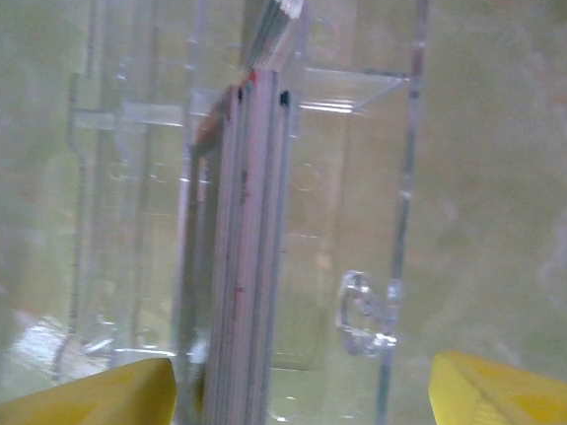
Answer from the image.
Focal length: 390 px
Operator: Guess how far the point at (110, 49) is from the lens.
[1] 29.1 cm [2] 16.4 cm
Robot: [2] 16.4 cm
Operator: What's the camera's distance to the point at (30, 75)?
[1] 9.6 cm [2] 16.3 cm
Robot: [2] 16.3 cm
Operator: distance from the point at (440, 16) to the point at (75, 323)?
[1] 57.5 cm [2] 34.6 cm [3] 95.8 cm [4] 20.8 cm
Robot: [4] 20.8 cm
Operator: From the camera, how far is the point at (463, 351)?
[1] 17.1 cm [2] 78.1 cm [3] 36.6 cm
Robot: [1] 17.1 cm
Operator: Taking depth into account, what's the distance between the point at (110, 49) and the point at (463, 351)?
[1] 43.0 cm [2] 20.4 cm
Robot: [2] 20.4 cm
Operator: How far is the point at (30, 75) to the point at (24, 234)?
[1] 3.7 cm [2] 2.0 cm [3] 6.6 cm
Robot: [3] 6.6 cm
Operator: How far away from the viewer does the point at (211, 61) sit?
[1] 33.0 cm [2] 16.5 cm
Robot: [2] 16.5 cm
